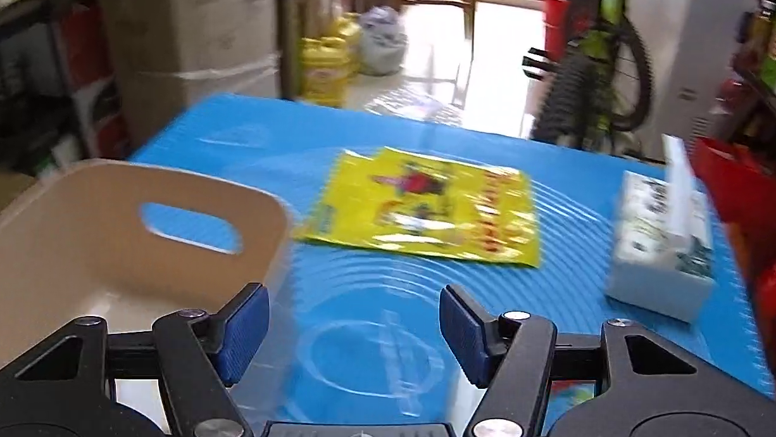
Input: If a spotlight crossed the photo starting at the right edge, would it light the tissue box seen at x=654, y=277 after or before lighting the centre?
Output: Before
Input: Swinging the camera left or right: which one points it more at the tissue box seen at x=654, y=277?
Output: Right
